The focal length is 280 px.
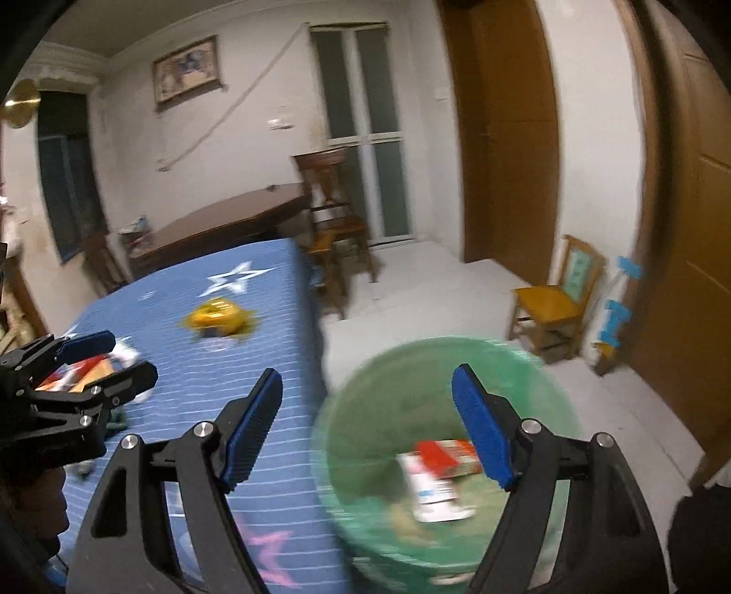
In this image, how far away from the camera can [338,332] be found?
1.522 meters

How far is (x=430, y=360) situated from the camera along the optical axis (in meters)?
0.323

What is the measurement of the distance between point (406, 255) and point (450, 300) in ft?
2.525

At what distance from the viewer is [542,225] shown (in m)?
1.354

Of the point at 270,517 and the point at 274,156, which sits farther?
the point at 274,156

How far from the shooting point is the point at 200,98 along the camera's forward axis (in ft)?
4.892

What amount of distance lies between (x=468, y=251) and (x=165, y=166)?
2.586m

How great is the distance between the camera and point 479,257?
2049 mm

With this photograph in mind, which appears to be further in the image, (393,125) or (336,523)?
(393,125)

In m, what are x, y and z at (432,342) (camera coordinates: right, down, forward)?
(0.074, 0.046, 0.317)

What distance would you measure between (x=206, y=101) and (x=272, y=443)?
2.476m

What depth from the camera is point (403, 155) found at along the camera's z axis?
2153 millimetres

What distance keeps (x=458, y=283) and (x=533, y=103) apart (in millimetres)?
1261

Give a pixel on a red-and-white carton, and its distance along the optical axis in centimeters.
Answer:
(434,475), 26.7 centimeters

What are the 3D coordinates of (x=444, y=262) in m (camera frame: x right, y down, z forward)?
(0.584, -0.307, 2.091)

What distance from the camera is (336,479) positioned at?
0.199 meters

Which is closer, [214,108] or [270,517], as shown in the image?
[270,517]

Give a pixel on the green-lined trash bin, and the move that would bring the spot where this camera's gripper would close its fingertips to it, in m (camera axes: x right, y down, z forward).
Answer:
[366, 457], offset (-0.003, 0.126, 0.135)

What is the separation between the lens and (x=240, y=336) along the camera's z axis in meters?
0.364
